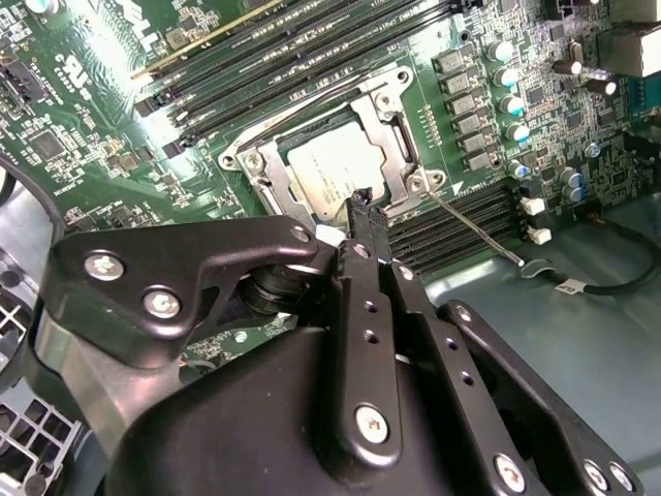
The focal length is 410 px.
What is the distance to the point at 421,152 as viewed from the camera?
21.0 centimetres

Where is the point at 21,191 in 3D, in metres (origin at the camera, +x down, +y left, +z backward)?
(-0.029, 0.166, -0.218)

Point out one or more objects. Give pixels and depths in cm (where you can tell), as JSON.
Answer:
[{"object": "thin wire locking lever", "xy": [480, 231]}, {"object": "silvery cpu cover", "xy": [397, 124], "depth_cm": 20.1}]

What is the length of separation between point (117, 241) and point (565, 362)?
18.7 centimetres

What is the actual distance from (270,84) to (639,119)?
18.8 cm

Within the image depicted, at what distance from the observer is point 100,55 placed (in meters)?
0.18

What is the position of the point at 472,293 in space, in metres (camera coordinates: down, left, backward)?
(0.028, -0.084, -0.238)

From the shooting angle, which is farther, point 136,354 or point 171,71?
point 171,71

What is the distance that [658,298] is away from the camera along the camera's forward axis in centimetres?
18.2

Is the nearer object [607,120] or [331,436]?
[331,436]

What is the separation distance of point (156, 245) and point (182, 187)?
0.14 metres

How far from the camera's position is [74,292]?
0.07m

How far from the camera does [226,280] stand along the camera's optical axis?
0.10 meters

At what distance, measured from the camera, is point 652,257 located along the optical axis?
196 mm

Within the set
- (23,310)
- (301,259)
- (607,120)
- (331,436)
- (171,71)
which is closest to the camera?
(331,436)

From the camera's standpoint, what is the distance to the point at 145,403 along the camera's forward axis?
0.218ft

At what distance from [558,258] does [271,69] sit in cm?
18.1

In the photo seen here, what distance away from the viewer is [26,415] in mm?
220
